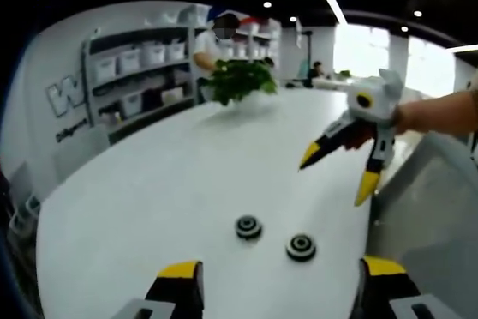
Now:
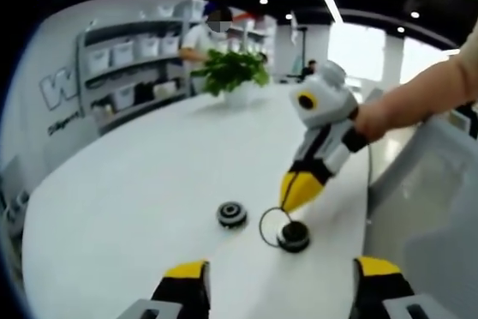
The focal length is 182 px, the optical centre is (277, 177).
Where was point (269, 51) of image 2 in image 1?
[274, 55]
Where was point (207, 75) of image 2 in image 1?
[216, 85]
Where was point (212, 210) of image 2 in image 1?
[228, 222]
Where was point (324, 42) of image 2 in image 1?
[329, 44]
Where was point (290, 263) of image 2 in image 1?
[298, 271]
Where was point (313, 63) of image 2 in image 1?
[319, 64]
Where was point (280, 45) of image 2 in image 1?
[285, 48]
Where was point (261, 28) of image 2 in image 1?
[266, 32]
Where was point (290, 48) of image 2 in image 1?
[296, 51]
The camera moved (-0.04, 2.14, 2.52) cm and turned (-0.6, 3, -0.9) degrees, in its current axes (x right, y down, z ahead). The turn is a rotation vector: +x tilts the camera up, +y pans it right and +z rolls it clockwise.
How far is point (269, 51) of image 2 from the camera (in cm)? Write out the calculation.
Same point in image 1: (274, 55)
Lens distortion: too large to triangulate
Depth ~ 368.0 cm
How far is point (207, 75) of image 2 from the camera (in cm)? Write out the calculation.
Same point in image 1: (216, 85)
Lens distortion: too large to triangulate
Depth ~ 70.1 cm
